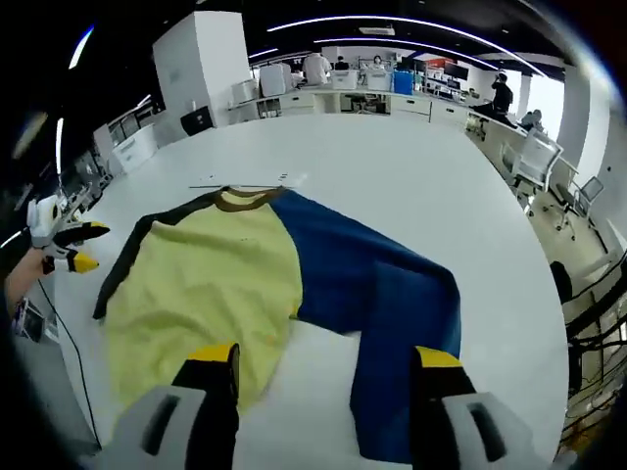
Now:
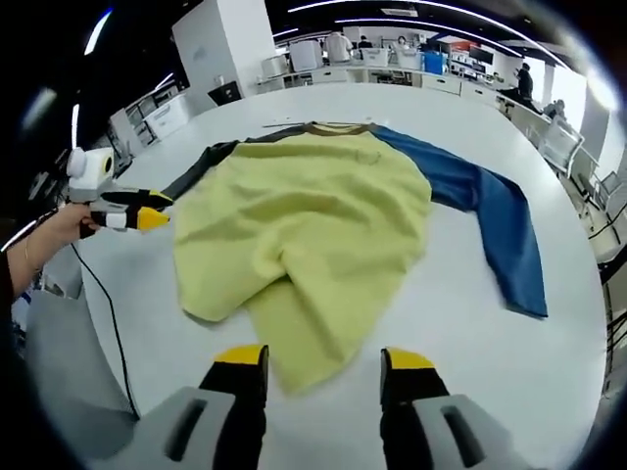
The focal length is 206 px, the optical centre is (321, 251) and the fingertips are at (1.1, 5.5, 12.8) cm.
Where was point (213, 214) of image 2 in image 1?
[129, 310]
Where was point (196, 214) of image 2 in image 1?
[118, 306]
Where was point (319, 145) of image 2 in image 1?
[206, 234]
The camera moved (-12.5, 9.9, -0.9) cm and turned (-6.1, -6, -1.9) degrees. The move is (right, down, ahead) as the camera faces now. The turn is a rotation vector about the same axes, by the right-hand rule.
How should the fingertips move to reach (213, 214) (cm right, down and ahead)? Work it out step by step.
In image 1: (129, 310)
Lens distortion: too large to triangulate
Estimated depth ≈ 23.8 cm
Right of the camera ≈ -14.1 cm
Down from the camera ≈ -4.7 cm
Offset = (right, down, depth) - fingertips = (-14.1, -4.7, 23.8) - (1.1, 5.5, 12.8) = (-15.2, -10.2, 11.0) cm
Between the fingers? no
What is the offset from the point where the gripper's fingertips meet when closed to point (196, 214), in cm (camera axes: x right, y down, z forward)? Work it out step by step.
In image 1: (118, 306)
Lens distortion: too large to triangulate
Estimated depth ≈ 24.8 cm
Right of the camera ≈ -17.6 cm
Down from the camera ≈ -5.1 cm
Offset = (right, down, depth) - fingertips = (-17.6, -5.1, 24.8) - (1.1, 5.5, 12.8) = (-18.7, -10.6, 12.0) cm
Between the fingers? no
